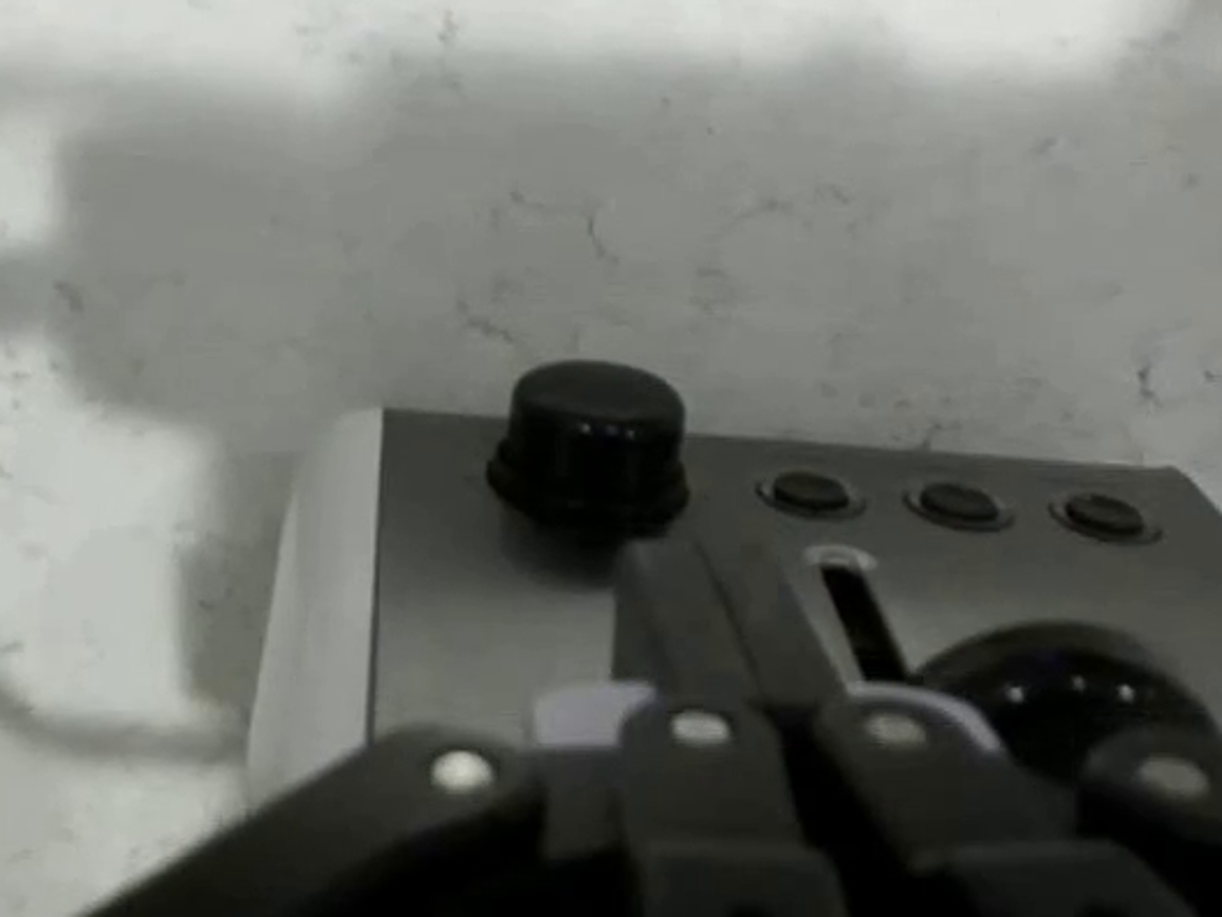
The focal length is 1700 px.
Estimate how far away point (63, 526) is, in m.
0.31
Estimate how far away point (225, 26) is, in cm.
27.1
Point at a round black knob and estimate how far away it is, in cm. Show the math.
Pixel: (582, 473)
Edges: (498, 449), (679, 449)
Apparent span = 679 - 498 = 181 px
Physical span: about 2.6 cm
Depth = focal length * physical span / apparent span = 1700 * 2.6 / 181 = 24.4 cm
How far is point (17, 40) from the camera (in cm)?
27.3
